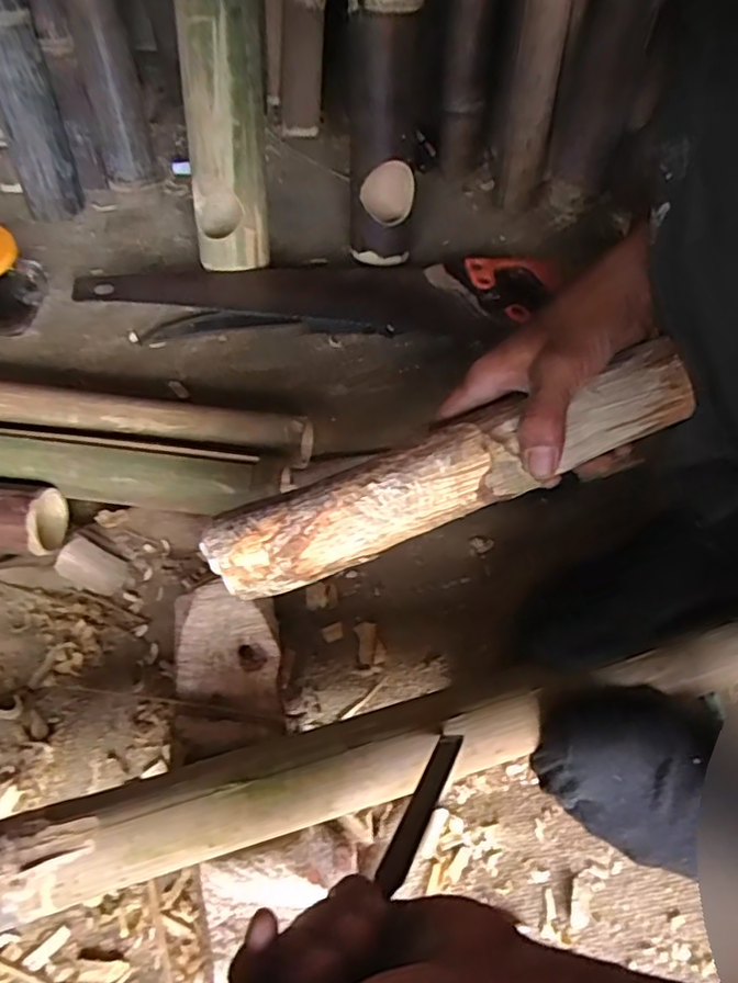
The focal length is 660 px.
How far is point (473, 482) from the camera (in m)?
0.395
